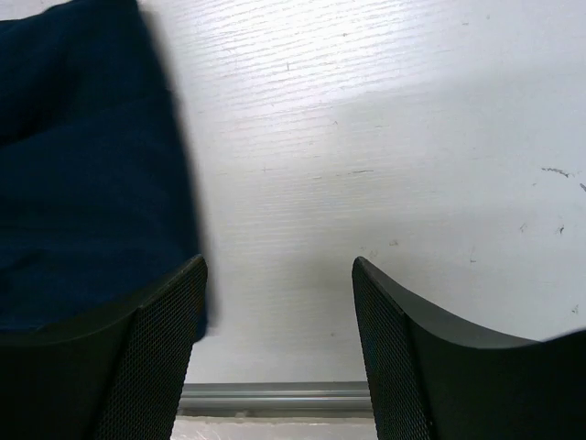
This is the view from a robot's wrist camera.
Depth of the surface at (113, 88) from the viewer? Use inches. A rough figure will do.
Approx. 9 in
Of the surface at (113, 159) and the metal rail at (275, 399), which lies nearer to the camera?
The surface at (113, 159)
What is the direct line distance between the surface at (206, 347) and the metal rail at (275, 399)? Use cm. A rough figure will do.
Approx. 7 cm
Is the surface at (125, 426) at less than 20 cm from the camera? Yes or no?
Yes
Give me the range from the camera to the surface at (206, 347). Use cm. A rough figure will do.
Approx. 28 cm
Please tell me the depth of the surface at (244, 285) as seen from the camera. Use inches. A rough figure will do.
Approx. 10 in
